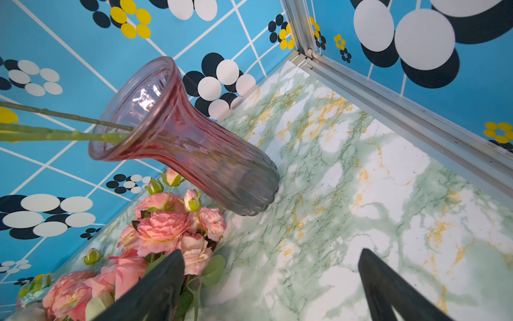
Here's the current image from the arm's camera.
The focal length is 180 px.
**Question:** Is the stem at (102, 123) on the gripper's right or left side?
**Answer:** left

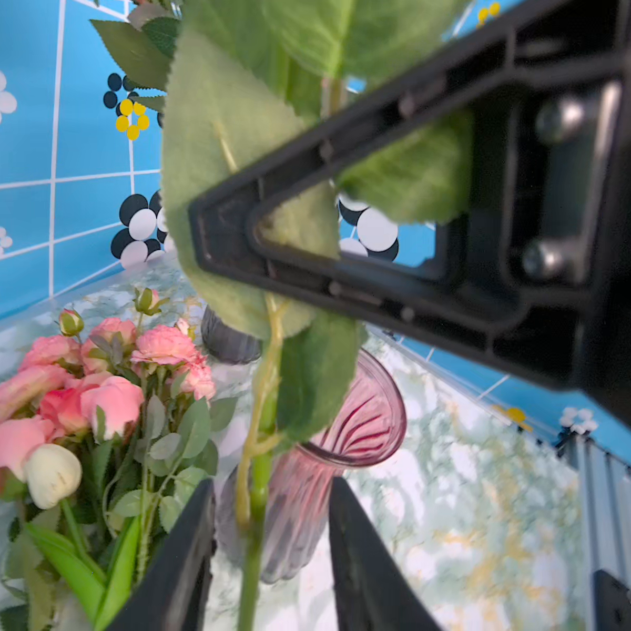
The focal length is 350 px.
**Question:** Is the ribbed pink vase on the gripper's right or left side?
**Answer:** right

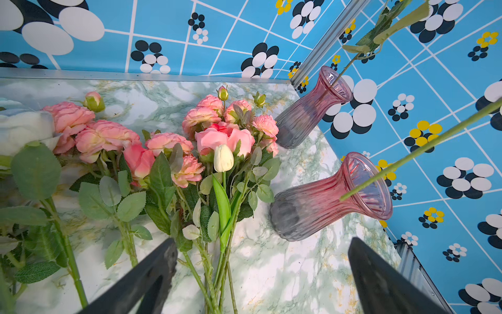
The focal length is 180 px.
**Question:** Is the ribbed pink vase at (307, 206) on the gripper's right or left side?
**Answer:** right

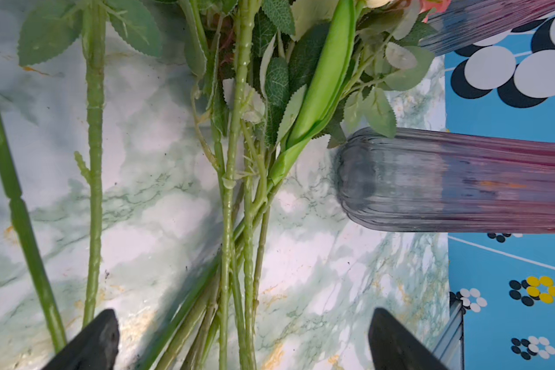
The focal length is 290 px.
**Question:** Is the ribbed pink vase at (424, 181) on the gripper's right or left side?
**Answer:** right

